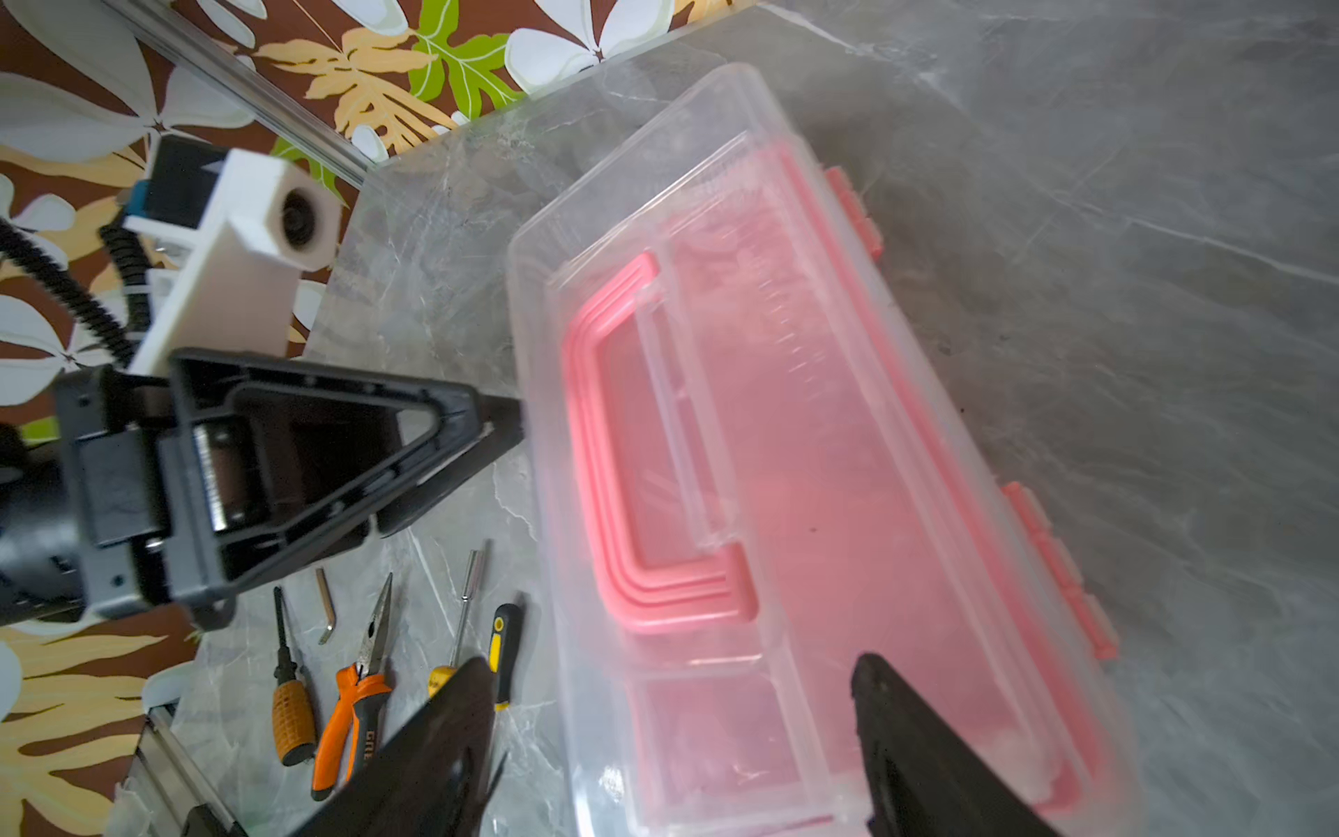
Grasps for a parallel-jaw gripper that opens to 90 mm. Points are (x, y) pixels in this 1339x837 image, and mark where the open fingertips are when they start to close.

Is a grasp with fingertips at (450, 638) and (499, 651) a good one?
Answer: No

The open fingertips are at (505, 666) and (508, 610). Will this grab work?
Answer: No

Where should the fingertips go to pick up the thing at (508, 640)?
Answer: [[501, 705], [513, 575]]

